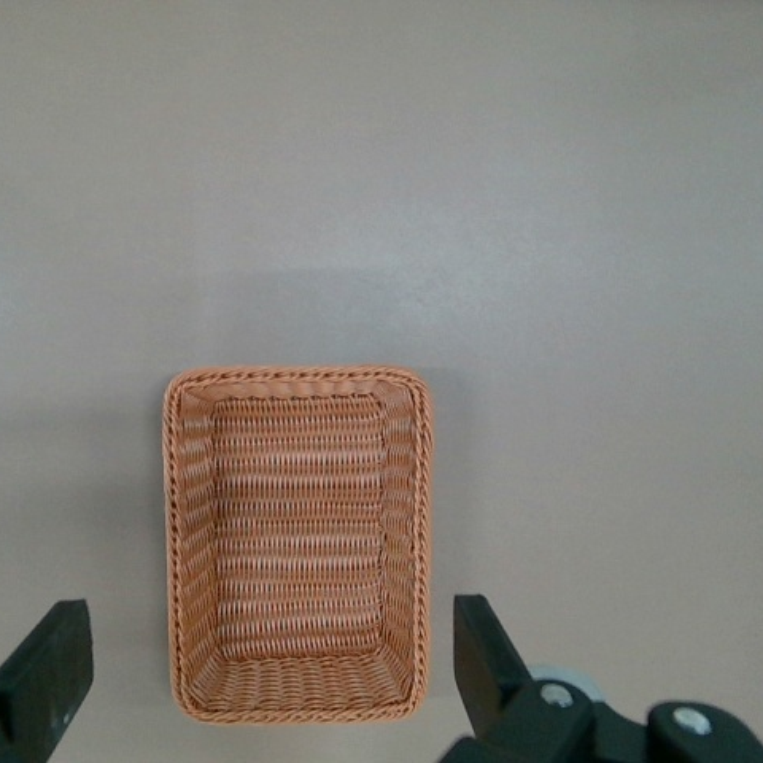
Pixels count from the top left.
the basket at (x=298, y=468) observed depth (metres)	0.62
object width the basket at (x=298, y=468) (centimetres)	24
